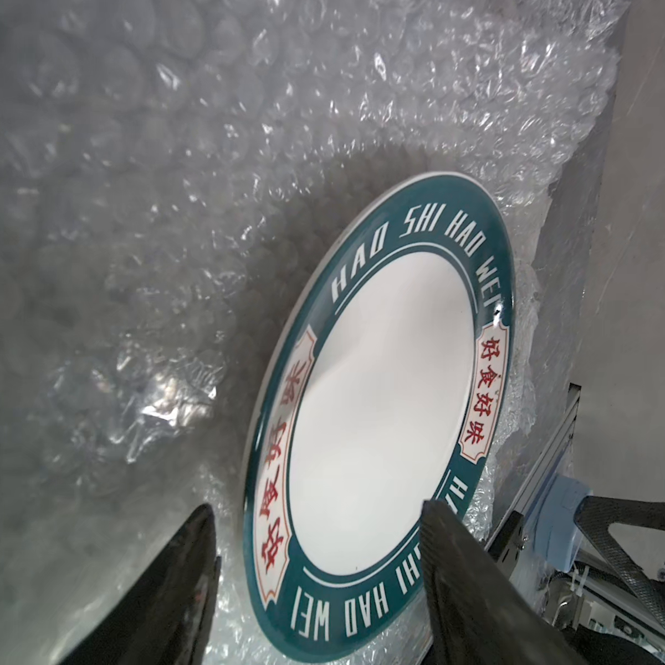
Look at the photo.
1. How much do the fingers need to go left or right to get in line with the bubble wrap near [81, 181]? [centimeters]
Left by 4.5 cm.
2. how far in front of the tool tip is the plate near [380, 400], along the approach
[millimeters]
61 mm.
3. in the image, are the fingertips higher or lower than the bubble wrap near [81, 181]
Lower.
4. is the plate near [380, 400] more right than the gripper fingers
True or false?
True.
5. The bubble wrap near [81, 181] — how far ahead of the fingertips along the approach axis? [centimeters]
1.1 cm.
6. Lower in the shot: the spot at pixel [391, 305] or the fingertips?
The fingertips.
